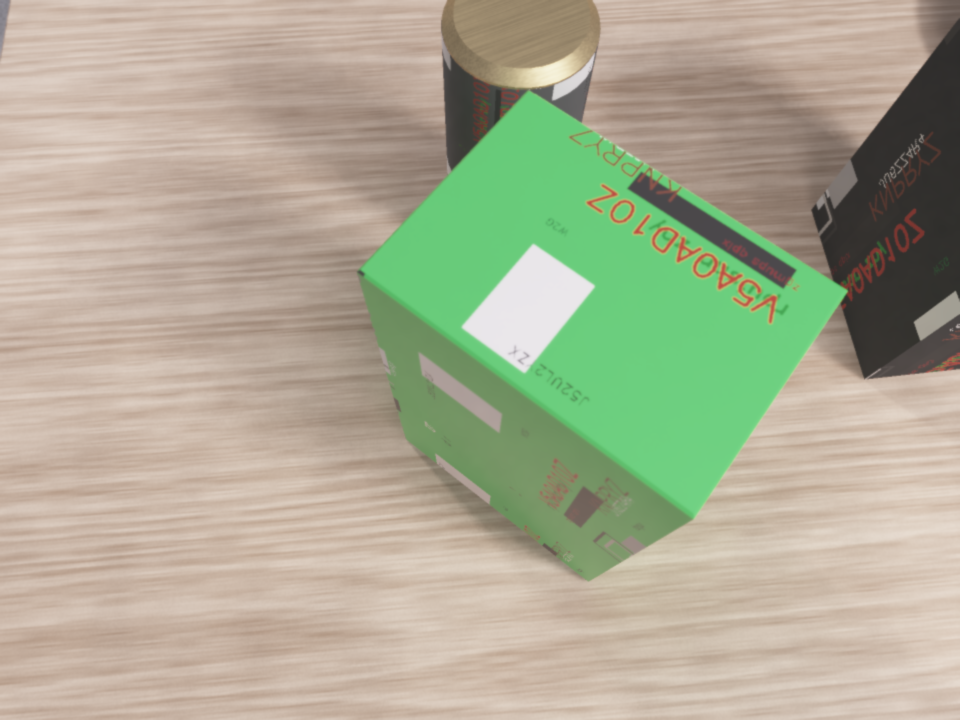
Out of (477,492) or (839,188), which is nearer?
(477,492)

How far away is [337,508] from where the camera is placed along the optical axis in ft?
1.069

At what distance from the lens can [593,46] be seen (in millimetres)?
250

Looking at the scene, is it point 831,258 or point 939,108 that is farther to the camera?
point 831,258

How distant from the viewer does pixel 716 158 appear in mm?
392

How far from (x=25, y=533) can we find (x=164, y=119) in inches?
8.36

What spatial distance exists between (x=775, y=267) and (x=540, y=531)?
149mm

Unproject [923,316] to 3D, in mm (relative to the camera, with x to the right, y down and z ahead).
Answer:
(175, -17, 302)

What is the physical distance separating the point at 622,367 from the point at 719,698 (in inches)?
7.44

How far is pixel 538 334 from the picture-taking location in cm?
18.2

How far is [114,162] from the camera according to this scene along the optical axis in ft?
1.267

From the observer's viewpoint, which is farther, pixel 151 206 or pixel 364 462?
pixel 151 206

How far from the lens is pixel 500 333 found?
0.182m

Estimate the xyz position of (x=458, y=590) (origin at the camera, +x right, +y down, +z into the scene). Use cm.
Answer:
(-0.9, 9.5, 31.5)

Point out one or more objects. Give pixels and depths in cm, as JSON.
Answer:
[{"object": "box", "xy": [584, 335], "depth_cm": 18.3}]

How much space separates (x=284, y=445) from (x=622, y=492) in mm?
191

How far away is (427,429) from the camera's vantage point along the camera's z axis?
0.940 ft

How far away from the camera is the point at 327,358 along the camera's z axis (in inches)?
13.78
